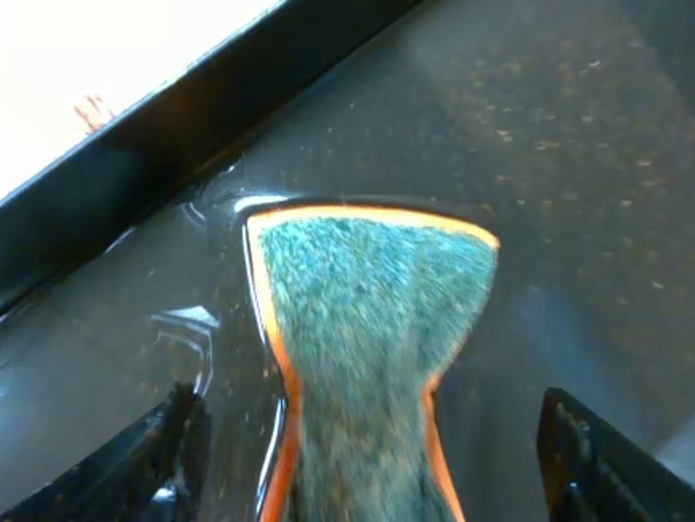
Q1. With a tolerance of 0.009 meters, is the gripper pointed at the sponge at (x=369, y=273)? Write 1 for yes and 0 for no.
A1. 0

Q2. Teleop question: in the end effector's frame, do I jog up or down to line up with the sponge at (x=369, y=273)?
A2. Up.

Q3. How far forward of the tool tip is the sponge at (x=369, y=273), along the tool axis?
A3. 1.8 centimeters.

